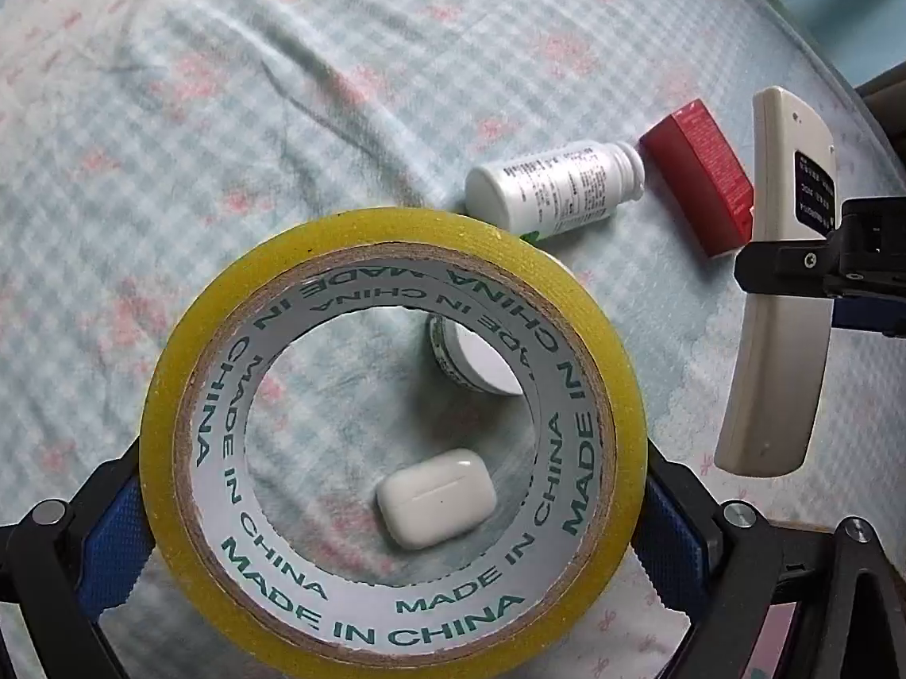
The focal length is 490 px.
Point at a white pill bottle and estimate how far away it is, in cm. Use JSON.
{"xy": [538, 196], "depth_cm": 24.5}
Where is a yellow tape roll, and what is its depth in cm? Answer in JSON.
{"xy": [464, 626], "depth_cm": 8.0}
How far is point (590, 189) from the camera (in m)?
0.254
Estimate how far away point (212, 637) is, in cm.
20.0
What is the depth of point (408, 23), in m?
0.307
